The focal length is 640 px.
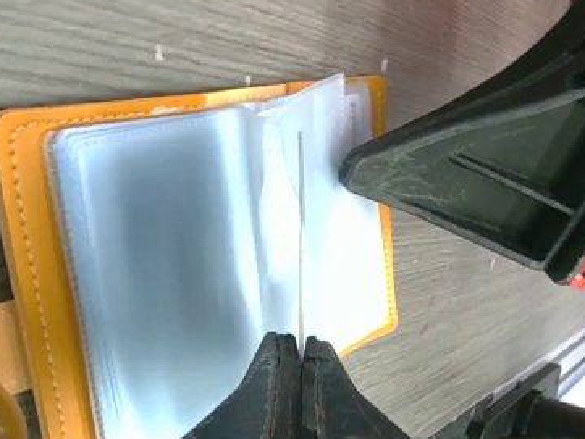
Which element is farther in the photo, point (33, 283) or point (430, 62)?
point (430, 62)

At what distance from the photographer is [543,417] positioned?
453mm

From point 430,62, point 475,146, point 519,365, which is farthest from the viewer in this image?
point 519,365

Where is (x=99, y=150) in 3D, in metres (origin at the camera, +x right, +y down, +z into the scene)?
(-0.043, -0.015, 0.145)

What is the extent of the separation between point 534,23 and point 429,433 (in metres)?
0.250

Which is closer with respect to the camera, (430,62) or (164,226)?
(164,226)

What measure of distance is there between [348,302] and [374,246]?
25 millimetres

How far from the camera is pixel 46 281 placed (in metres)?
0.139

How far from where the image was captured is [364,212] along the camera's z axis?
0.237 meters

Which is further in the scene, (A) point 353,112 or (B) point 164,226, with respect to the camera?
(A) point 353,112

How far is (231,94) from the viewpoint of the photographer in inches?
7.18

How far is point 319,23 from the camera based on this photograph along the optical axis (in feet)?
0.709

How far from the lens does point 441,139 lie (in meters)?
0.208

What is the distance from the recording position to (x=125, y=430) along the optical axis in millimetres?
159

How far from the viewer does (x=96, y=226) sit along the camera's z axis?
146 millimetres

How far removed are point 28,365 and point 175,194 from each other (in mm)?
54

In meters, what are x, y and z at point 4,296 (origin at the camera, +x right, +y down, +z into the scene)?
(-0.063, 0.017, 0.139)

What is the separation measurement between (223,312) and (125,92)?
6.6 centimetres

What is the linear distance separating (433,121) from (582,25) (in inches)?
2.44

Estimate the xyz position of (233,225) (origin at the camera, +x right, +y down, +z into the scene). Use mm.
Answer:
(-17, 2, 182)

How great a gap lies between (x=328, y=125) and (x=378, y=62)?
5.0 centimetres

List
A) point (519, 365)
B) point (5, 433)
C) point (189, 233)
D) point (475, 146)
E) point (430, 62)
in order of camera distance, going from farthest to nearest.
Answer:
point (519, 365), point (430, 62), point (475, 146), point (189, 233), point (5, 433)

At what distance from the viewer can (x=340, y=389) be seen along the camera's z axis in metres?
0.103
